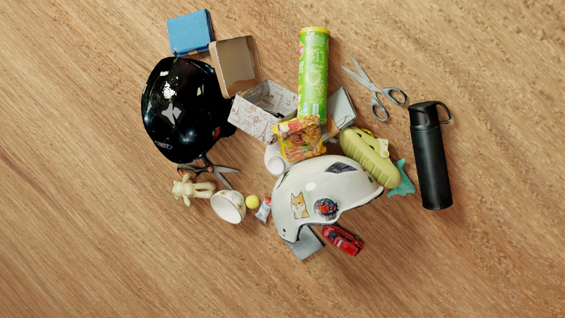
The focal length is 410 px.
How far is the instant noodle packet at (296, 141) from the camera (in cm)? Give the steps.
Edges: (272, 132), (320, 119)
Actual size parallel to the image plane ≈ 11.2 cm
Apparent size = √((320 − 272)² + (132 − 119)²) = 50 px
Distance from the camera = focal length × actual size / apparent size = 410 × 11.2 / 50 = 91.8 cm
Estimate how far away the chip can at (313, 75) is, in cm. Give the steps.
Edges: (324, 27), (321, 123)
Actual size parallel to the image plane ≈ 22.3 cm
Apparent size = √((324 − 321)² + (123 − 27)²) = 96 px
Distance from the camera = focal length × actual size / apparent size = 410 × 22.3 / 96 = 95.2 cm
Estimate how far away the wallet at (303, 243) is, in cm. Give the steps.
Edges: (293, 252), (316, 234)
Actual size parallel to the image plane ≈ 8.5 cm
Apparent size = √((316 − 293)² + (252 − 234)²) = 29 px
Distance from the camera = focal length × actual size / apparent size = 410 × 8.5 / 29 = 120.2 cm
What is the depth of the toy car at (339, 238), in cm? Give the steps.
Edges: (323, 227), (361, 250)
Actual size parallel to the image plane ≈ 12.1 cm
Apparent size = √((361 − 323)² + (250 − 227)²) = 44 px
Distance from the camera = focal length × actual size / apparent size = 410 × 12.1 / 44 = 112.8 cm
